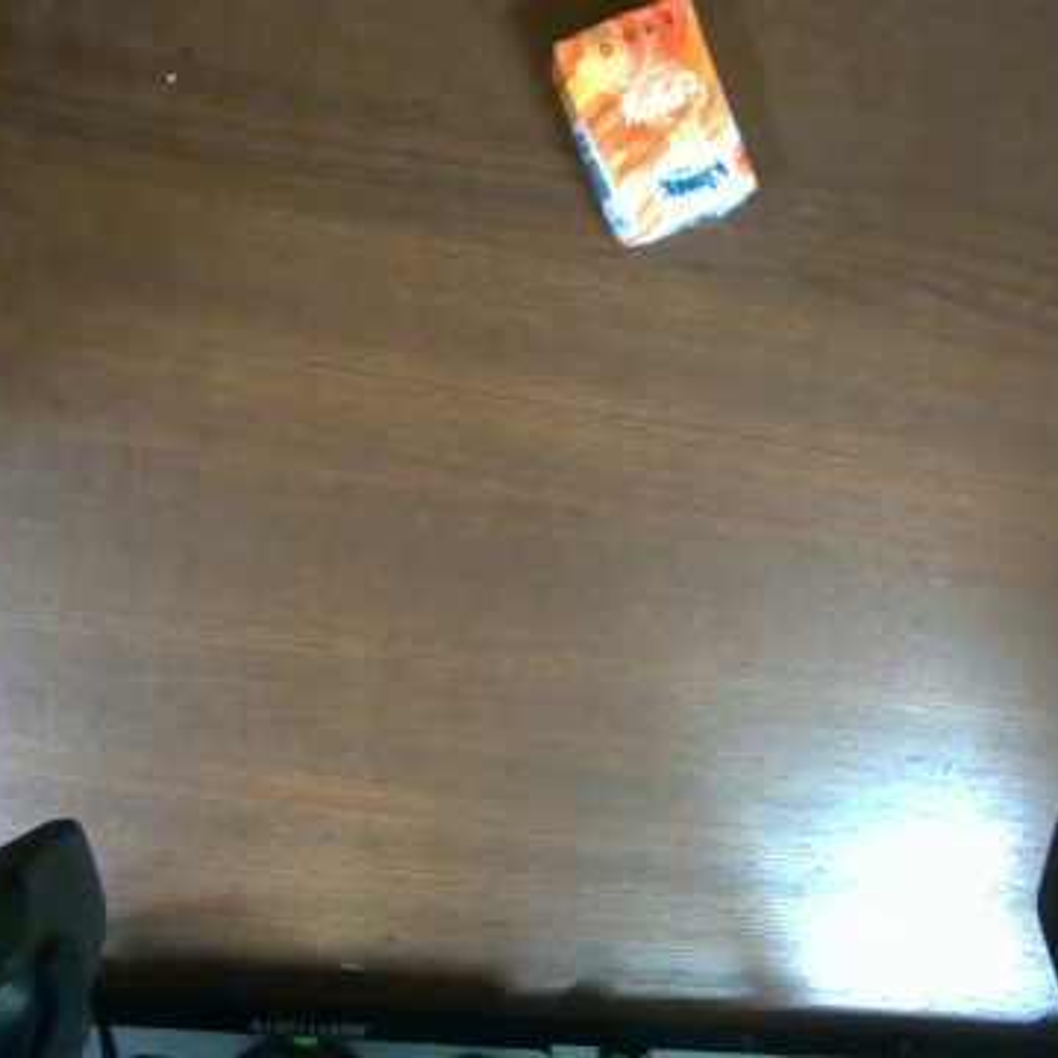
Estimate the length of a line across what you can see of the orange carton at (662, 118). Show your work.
Actual size ≈ 5.5 cm
Edges: (580, 148), (723, 96)
Size in the image = sqrt((723 - 580)^2 + (148 - 96)^2) = 152 px
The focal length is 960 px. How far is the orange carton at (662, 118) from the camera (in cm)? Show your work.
Distance from the camera = focal length * actual size / size in the image = 960 * 5.5 / 152 = 34.7 cm
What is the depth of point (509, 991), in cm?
40.7
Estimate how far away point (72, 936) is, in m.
0.091
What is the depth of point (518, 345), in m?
0.373
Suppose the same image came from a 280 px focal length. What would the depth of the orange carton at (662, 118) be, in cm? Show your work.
Distance from the camera = focal length * actual size / size in the image = 280 * 5.5 / 152 = 10.1 cm
